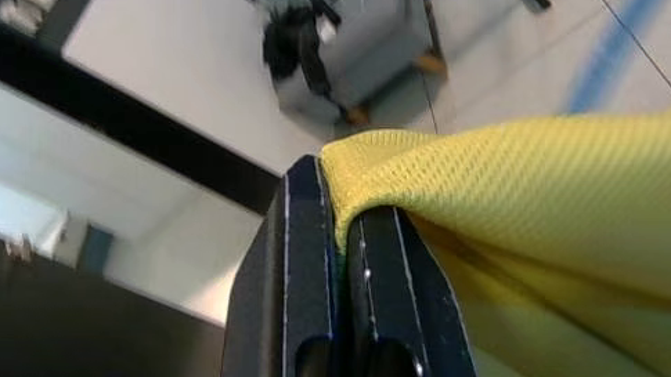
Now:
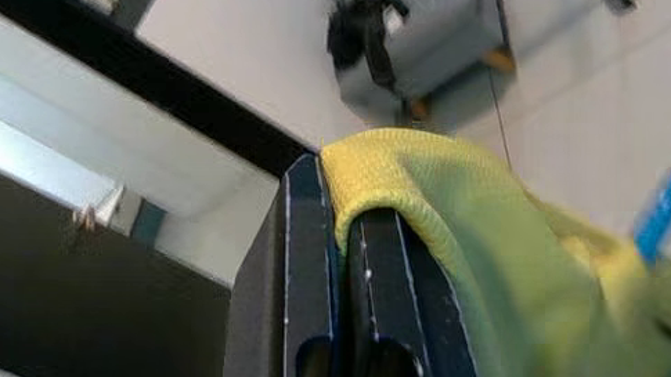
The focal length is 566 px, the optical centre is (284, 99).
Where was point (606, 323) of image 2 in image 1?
hidden
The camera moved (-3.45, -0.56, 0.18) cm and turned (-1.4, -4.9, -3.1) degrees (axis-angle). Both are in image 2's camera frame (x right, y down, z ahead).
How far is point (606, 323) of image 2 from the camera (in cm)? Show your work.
In image 1: hidden, so can't triangulate
Depth ≈ 10.4 cm
